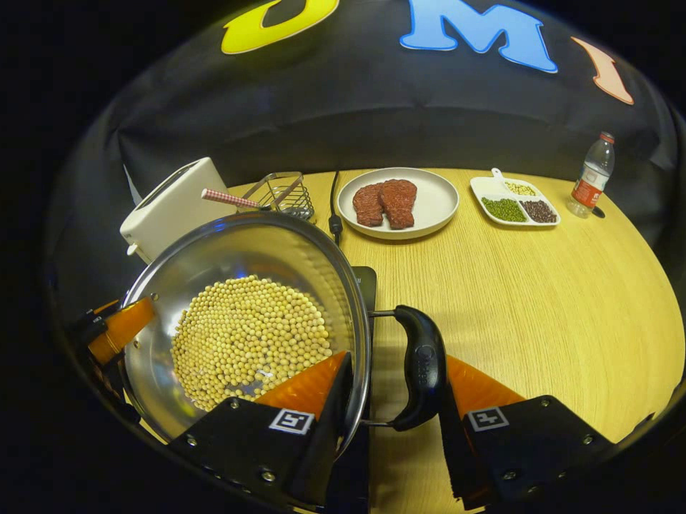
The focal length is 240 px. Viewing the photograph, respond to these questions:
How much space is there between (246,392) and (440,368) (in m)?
0.163

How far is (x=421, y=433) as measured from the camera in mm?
147

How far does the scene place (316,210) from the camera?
1.394ft

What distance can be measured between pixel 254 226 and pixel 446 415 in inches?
8.23

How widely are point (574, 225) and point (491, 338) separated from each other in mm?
332

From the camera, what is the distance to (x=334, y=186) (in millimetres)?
476

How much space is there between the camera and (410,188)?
394mm

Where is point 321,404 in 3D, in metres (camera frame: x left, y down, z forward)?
(0.013, 0.071, 0.080)

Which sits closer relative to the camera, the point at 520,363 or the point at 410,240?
the point at 520,363

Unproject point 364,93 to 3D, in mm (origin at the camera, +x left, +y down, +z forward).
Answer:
(-21, -373, 348)

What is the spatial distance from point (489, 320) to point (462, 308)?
38 mm

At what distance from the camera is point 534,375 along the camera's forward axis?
0.495 feet

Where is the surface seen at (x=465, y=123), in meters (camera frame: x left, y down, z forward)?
(-0.240, -0.328, 0.357)

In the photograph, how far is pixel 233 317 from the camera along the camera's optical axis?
205mm

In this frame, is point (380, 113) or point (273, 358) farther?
point (380, 113)

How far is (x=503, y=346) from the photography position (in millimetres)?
190

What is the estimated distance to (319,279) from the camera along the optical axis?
0.603 feet

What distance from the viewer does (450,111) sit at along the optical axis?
342 millimetres

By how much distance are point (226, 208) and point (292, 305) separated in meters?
0.327

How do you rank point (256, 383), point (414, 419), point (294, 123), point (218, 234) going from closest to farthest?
point (414, 419) → point (256, 383) → point (218, 234) → point (294, 123)

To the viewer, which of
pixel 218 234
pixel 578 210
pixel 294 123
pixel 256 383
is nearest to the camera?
pixel 256 383

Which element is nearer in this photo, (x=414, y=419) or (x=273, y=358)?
(x=414, y=419)
